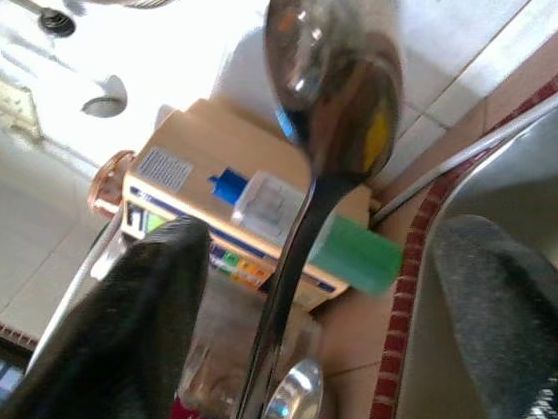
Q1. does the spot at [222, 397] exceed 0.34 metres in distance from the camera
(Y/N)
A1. Y.

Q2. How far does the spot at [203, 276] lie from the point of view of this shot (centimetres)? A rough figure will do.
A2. 9 centimetres.

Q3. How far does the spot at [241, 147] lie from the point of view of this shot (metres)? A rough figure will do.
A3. 0.47 metres.

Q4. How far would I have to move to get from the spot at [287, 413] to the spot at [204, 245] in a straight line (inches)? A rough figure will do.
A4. 16 inches.

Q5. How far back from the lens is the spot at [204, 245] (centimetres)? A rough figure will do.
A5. 10 centimetres.

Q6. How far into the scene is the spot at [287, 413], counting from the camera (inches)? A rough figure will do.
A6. 17 inches.

